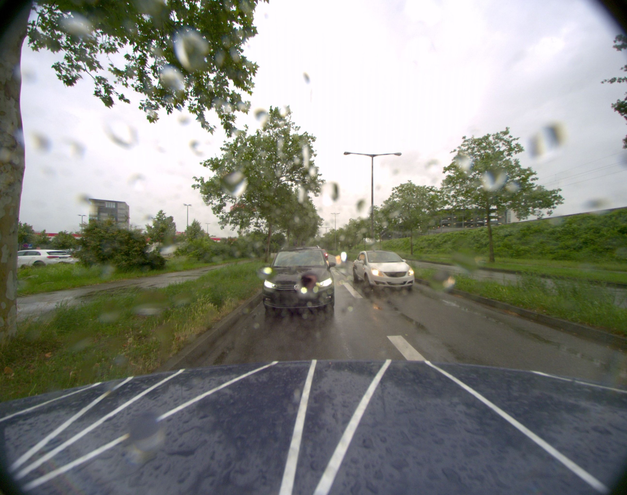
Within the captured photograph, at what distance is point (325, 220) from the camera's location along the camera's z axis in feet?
156

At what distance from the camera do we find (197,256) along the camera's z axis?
2189 cm

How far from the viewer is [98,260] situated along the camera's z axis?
40.8 feet

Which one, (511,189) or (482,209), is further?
(482,209)

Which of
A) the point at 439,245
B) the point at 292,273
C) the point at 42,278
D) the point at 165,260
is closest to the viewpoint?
the point at 292,273

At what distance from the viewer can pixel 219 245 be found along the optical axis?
85.6 feet

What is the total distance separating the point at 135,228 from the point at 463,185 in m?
25.0

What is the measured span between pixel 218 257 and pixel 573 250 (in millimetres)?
37677

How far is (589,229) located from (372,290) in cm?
3151

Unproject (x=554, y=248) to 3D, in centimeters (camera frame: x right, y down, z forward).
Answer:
(2640, -21, 2424)

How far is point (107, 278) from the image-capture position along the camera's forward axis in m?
11.5

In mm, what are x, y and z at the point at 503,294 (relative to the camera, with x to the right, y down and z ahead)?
(4994, 1193, 5840)

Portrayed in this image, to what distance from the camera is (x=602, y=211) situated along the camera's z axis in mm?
27089

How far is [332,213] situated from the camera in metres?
54.2

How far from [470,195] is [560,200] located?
549 centimetres

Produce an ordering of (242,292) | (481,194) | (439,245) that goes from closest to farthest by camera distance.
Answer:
1. (242,292)
2. (481,194)
3. (439,245)

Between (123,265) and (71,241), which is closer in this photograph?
(123,265)

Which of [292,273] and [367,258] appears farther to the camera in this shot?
[367,258]

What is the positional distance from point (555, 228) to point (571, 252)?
8.69 metres

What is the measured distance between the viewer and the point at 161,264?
15.5m

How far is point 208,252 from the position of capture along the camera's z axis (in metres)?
22.2

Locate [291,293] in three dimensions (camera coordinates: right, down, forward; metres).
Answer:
(-0.53, 0.98, 5.00)

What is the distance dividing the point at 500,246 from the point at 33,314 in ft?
139
